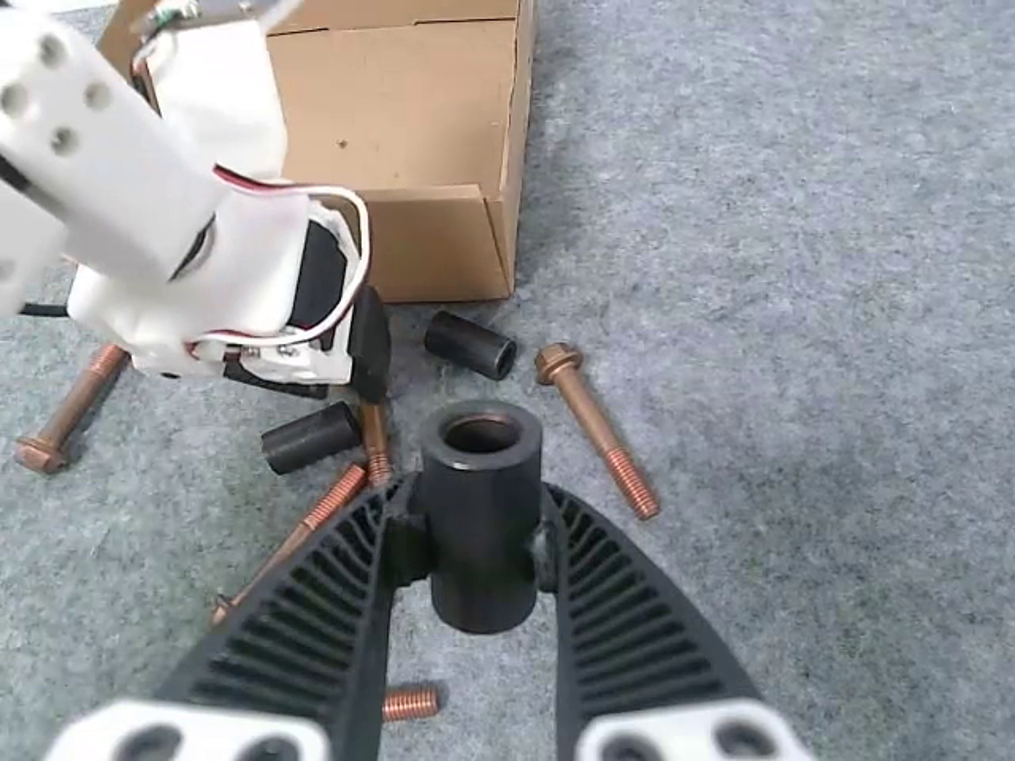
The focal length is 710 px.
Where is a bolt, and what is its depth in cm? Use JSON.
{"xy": [559, 360], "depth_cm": 27.7}
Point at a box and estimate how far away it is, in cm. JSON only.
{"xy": [403, 91], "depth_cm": 37.8}
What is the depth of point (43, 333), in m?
0.33
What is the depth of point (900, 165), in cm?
31.9
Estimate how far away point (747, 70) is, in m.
0.36
